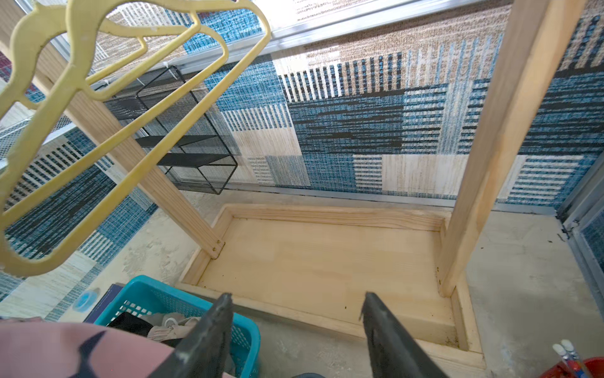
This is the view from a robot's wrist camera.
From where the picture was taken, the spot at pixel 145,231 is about 74.9 centimeters away.
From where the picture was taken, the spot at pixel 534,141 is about 37.8 centimeters away.
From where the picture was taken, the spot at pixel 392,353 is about 6.9 centimeters away.
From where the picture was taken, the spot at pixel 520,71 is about 14.3 centimeters away.
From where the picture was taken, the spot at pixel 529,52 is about 13.4 centimeters away.
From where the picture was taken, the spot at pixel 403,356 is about 6.3 centimeters away.
